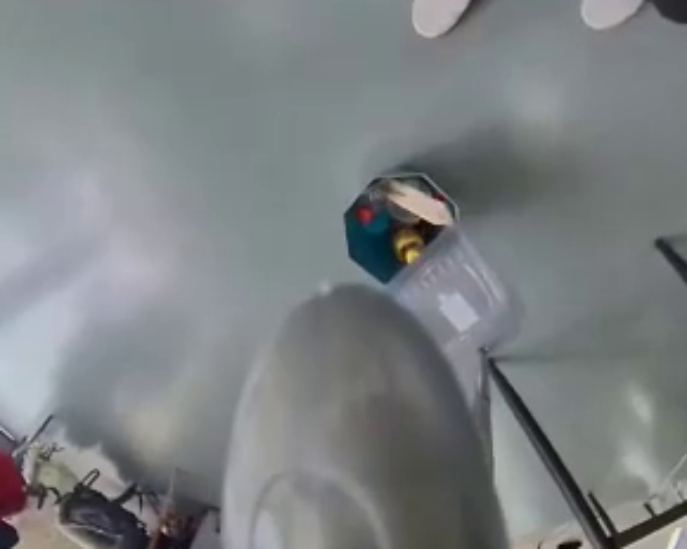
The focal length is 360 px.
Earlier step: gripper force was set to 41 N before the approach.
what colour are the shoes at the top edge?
White
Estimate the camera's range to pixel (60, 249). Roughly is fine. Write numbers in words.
one hundred four centimetres
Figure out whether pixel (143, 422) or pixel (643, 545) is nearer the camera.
pixel (643, 545)
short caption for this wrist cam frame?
Looking down at containers on a floor
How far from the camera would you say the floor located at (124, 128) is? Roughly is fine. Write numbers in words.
eighty-eight centimetres
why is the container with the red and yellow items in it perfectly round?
It isn't round, its rim is angular with several straight sides.
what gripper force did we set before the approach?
41 N
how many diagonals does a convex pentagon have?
A convex pentagon has five diagonals.
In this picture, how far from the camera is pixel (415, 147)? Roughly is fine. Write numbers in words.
eighty-six centimetres
